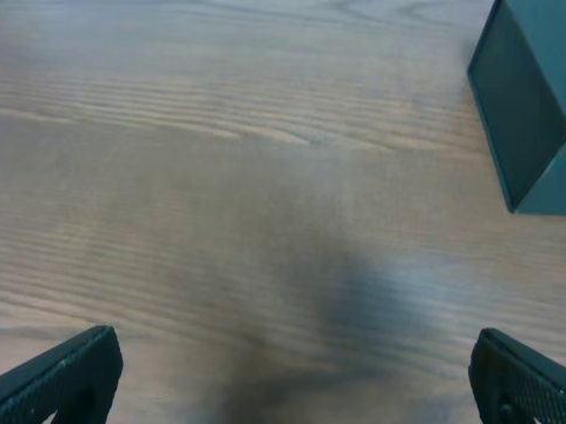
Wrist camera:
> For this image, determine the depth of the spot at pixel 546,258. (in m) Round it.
0.26 m.
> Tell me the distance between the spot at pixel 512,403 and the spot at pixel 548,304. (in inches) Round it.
8 in.
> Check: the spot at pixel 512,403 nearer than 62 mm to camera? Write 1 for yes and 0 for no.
0
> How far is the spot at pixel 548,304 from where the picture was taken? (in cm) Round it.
24 cm.
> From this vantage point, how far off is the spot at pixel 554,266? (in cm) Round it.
26 cm.
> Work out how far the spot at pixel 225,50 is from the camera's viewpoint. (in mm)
424 mm.
